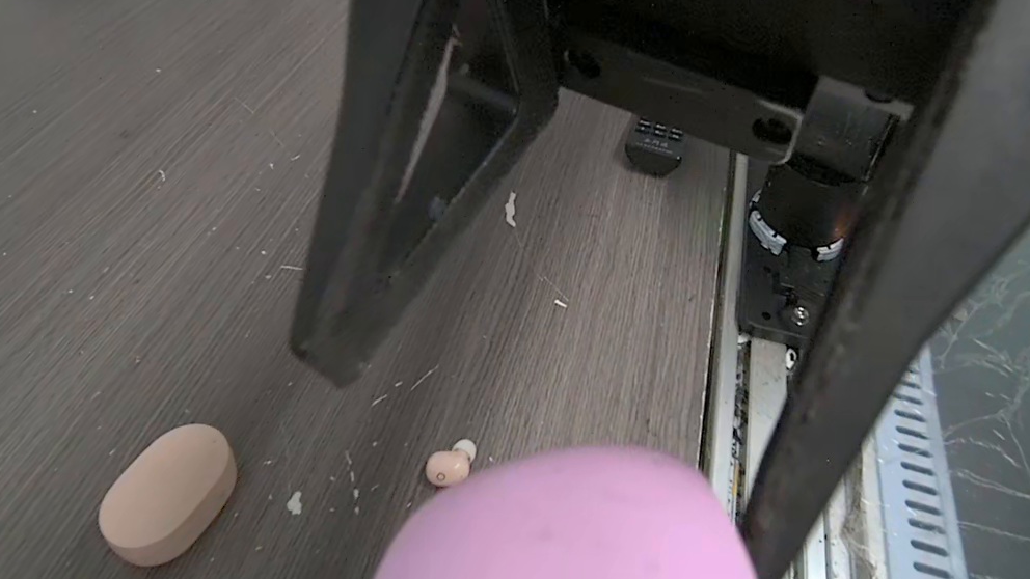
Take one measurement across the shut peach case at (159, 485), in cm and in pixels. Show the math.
Physical size ≈ 4.5 cm
Edge pixels: (132, 462), (208, 527)
Size in the image = sqrt((208 - 132)^2 + (527 - 462)^2) = 100 px
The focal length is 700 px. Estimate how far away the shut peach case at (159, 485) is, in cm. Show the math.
Distance = focal length * physical size / size in the image = 700 * 4.5 / 100 = 31.5 cm
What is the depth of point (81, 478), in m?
0.34
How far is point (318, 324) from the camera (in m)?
0.09
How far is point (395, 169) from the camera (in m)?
0.10
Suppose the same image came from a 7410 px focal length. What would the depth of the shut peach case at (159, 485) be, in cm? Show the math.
Distance = focal length * physical size / size in the image = 7410 * 4.5 / 100 = 333.4 cm
